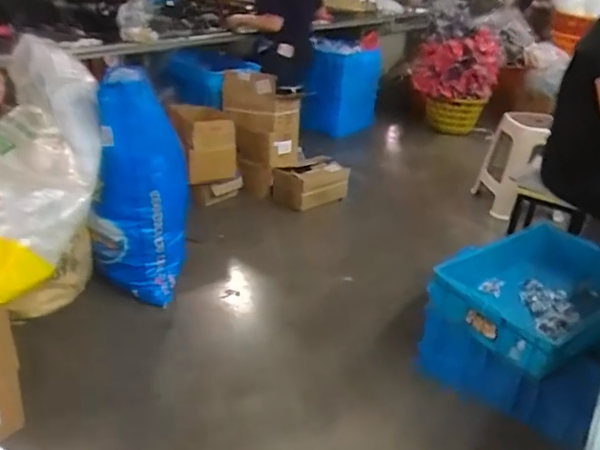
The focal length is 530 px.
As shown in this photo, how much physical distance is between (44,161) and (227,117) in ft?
3.028

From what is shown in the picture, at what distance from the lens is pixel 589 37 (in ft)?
4.923

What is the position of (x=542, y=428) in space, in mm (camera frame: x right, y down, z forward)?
(637, 535, 1398)

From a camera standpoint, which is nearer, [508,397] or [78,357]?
[508,397]

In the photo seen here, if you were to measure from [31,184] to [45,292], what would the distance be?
0.385 m

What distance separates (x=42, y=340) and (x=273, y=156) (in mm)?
1256

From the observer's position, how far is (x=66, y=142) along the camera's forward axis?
1645 millimetres

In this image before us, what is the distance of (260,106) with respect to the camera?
95.10 inches

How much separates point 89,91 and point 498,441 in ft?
5.023

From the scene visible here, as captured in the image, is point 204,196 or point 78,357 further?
point 204,196

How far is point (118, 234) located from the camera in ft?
5.826

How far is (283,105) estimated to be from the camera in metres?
2.514

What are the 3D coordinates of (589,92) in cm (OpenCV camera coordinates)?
(85.5, -39.0, 156.8)

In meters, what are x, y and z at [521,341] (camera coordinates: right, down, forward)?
(0.524, 0.277, 1.259)

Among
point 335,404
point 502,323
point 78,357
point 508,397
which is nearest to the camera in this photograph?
point 502,323

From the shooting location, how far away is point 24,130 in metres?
1.696

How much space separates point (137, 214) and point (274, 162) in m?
0.944

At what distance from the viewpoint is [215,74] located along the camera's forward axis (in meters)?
2.461

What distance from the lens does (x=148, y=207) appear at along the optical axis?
172.4cm

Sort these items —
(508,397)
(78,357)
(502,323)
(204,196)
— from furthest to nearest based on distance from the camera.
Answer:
(204,196), (78,357), (508,397), (502,323)

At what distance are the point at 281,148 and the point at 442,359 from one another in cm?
134.9

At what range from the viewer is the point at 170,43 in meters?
2.532
